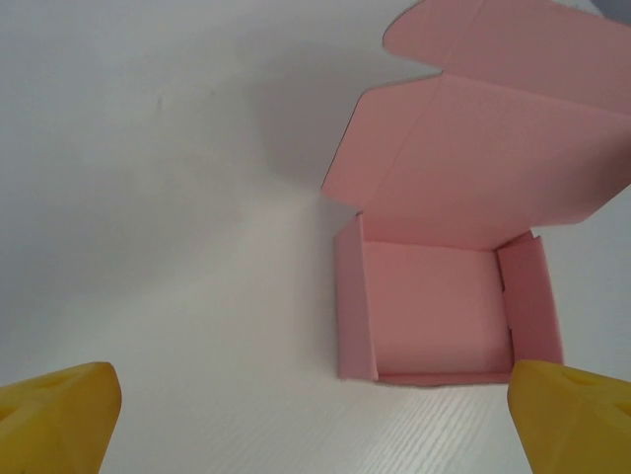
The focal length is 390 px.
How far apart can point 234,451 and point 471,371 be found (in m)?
0.179

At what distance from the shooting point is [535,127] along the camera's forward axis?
0.679ft

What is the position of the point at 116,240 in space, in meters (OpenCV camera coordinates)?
(-0.123, 0.002, 0.242)

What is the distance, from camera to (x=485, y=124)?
0.204m

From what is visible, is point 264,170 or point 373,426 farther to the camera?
point 264,170

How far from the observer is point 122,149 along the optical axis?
10.28 inches

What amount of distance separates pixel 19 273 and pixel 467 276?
31.0cm

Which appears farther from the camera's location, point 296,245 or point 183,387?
point 296,245

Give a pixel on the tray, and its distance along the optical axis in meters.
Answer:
[434,308], 0.295 meters

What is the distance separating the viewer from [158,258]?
24.6cm

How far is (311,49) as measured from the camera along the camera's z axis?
34.2 centimetres

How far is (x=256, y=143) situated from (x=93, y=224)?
0.414 feet

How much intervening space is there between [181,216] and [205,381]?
0.106 meters

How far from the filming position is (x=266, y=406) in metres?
0.237

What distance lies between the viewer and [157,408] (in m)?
0.219

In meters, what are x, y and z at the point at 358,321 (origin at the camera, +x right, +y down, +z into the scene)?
(0.029, 0.052, 0.241)

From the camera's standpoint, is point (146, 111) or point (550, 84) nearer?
point (550, 84)

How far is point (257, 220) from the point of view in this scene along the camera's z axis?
275 millimetres
